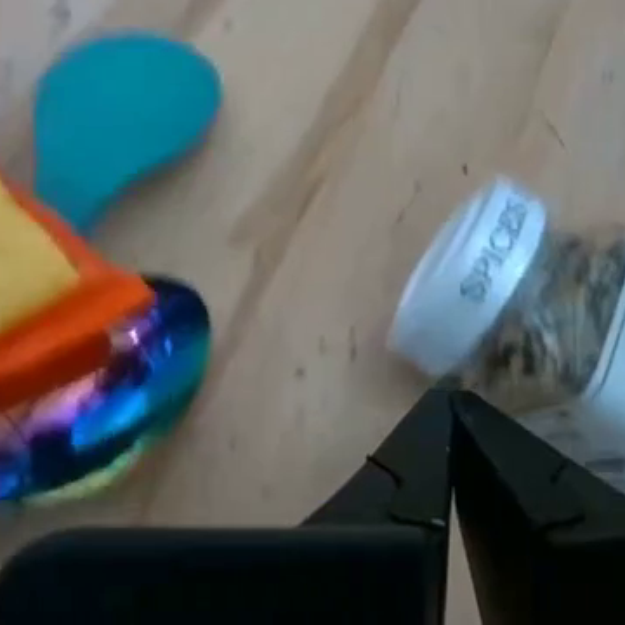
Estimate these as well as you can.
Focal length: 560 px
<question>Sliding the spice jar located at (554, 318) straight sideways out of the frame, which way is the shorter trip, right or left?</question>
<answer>right</answer>
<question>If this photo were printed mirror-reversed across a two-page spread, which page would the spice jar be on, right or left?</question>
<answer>left</answer>
